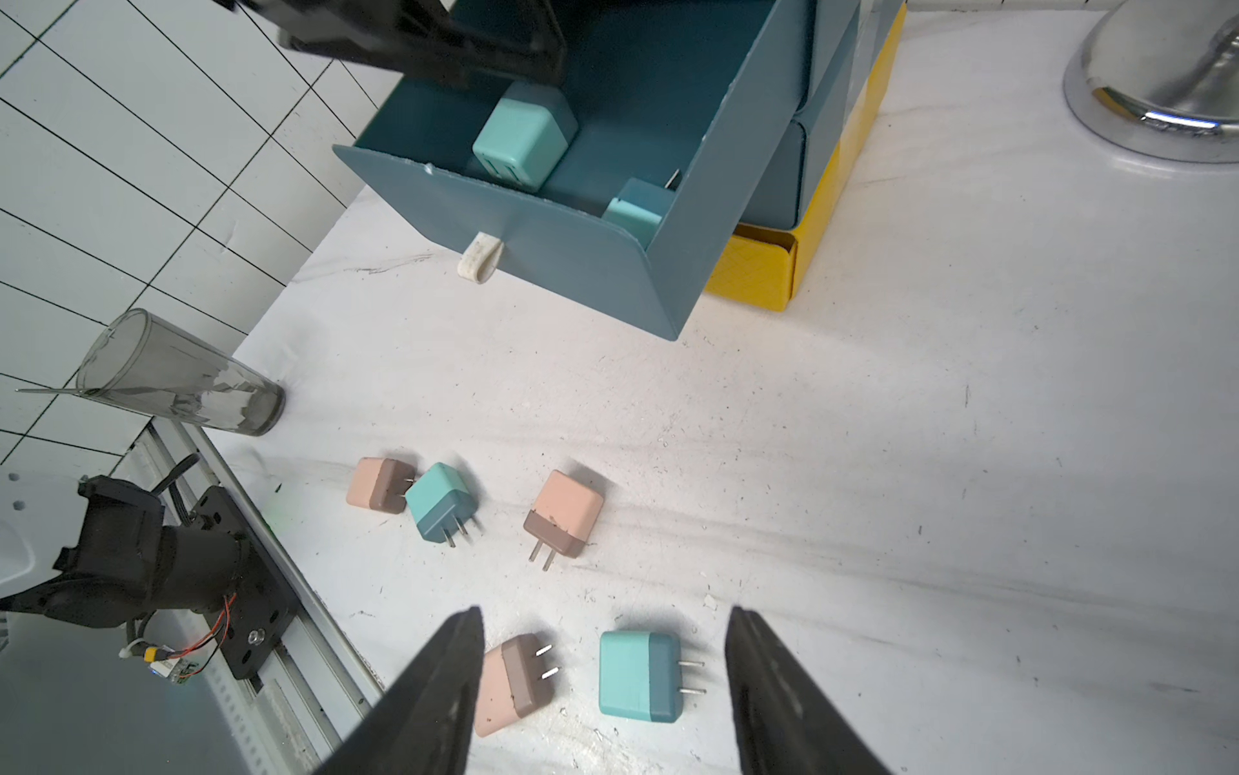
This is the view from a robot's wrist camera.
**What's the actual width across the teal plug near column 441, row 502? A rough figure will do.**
6 centimetres.

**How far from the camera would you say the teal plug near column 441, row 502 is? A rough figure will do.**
34 centimetres.

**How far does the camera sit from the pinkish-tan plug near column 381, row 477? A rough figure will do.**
37 centimetres.

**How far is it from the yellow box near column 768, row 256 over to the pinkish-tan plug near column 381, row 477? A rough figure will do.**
35 centimetres.

